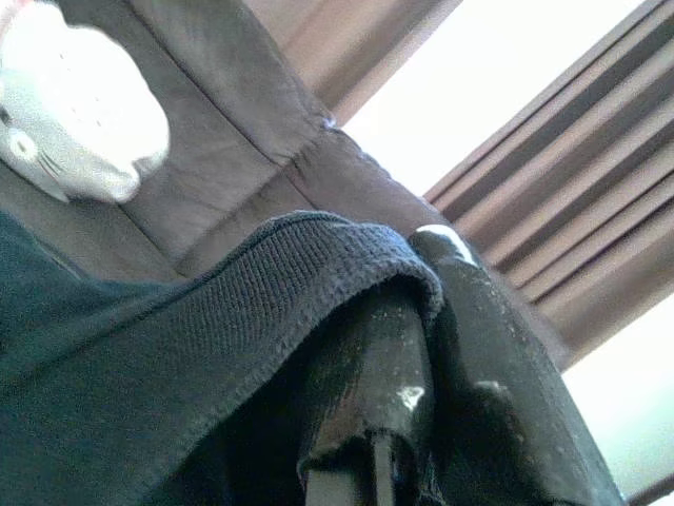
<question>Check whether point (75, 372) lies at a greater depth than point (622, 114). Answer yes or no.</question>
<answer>No.</answer>
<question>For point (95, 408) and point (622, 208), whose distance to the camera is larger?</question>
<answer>Looks like point (622, 208).</answer>
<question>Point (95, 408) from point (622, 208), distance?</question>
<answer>It comes to 116.5 centimetres.</answer>
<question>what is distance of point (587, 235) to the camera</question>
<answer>It's about 102.5 centimetres away.</answer>
